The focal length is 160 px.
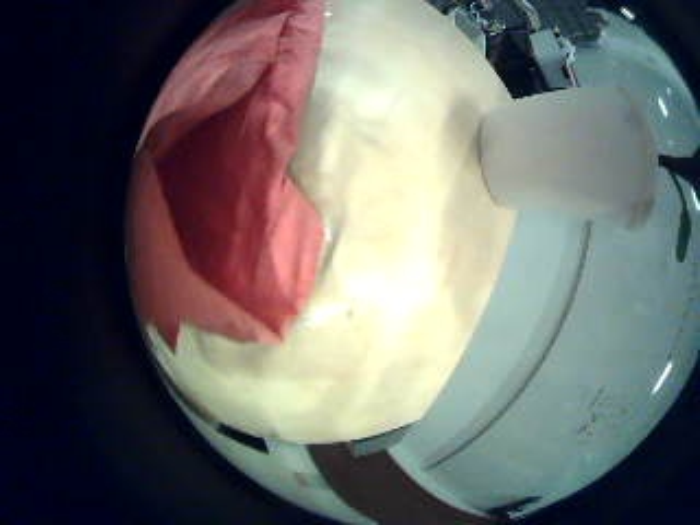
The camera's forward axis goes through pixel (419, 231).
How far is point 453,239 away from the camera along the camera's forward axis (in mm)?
199

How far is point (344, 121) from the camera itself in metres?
0.105

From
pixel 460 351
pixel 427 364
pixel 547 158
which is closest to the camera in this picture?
pixel 547 158

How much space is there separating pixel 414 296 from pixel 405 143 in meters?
0.159

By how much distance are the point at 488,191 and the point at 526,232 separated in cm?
59.5

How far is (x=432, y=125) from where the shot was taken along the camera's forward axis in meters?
0.152

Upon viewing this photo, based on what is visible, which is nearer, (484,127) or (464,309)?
(484,127)

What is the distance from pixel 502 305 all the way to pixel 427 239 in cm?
68.6

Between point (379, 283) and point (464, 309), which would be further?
point (464, 309)

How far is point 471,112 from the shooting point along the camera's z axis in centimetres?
18.3

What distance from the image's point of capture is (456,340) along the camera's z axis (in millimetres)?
255

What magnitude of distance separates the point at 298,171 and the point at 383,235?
3.36 inches

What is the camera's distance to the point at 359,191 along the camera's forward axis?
12.5cm

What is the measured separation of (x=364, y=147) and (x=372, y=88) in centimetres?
5.7

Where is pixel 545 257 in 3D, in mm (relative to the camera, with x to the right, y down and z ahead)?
(532, 109, 585)

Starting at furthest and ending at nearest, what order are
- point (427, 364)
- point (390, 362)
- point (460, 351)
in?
point (460, 351)
point (427, 364)
point (390, 362)

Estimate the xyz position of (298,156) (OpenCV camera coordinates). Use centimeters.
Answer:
(-8.5, -5.3, 9.2)

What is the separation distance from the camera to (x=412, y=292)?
0.175 m

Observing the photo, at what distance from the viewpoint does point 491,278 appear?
282 mm

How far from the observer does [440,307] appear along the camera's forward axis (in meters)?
0.210

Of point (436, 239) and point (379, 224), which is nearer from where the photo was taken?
point (379, 224)

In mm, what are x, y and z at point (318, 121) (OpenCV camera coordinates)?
(-75, -81, 94)

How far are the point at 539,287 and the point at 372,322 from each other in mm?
702
